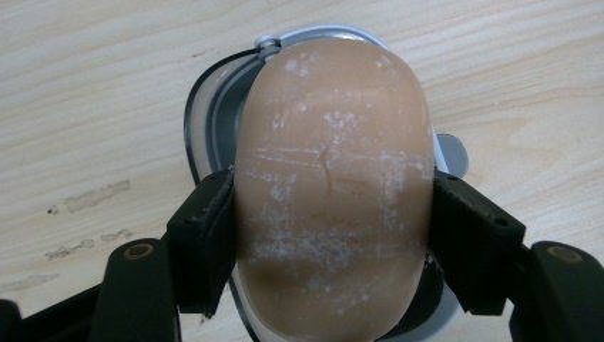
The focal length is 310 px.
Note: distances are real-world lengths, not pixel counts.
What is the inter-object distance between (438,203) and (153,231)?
148 millimetres

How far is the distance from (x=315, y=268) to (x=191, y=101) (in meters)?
0.119

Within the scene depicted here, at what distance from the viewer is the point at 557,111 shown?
6.24 inches

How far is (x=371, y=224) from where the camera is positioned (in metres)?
0.076

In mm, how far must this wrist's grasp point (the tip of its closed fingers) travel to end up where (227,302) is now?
99

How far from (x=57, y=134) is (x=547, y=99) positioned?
265mm

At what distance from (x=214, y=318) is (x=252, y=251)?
112 millimetres

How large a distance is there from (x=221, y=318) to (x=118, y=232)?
0.243 ft

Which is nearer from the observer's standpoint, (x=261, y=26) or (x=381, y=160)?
(x=381, y=160)

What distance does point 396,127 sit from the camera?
76 mm

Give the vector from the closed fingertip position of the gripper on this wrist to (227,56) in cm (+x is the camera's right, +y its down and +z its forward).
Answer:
(-5.0, -6.9, 5.2)

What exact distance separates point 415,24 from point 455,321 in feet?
0.515

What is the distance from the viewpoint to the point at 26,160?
0.173 m

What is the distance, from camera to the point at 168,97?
0.549 ft

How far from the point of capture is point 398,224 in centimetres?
7.8

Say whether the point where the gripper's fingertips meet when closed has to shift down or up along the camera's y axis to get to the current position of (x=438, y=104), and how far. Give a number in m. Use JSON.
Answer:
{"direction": "up", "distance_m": 0.042}

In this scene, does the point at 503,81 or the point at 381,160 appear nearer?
the point at 381,160

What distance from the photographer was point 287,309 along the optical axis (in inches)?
3.16

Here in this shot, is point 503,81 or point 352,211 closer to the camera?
point 352,211

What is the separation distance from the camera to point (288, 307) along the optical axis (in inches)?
3.15

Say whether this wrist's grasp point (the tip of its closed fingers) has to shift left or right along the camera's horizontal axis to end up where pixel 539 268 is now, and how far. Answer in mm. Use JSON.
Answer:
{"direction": "right", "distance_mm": 37}

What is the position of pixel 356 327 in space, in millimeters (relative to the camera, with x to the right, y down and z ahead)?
(14, 40, 79)

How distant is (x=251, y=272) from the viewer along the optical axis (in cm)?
8.3

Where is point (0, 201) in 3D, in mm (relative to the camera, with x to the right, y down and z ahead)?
(-171, 17, 174)

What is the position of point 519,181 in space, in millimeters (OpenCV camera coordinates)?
(113, 5, 160)
